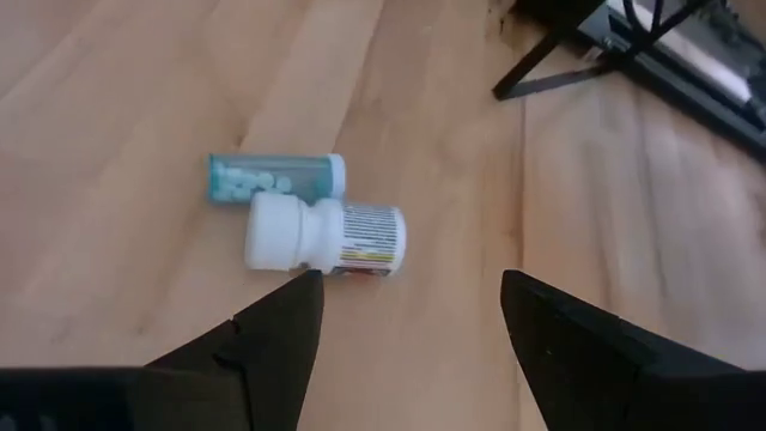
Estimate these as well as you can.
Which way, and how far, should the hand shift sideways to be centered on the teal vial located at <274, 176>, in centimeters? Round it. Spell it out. Six centimetres to the left
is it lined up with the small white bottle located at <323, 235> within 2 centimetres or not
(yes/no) No
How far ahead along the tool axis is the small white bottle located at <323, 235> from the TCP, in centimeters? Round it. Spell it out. Six centimetres
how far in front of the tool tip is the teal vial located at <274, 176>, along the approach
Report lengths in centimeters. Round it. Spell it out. Nine centimetres
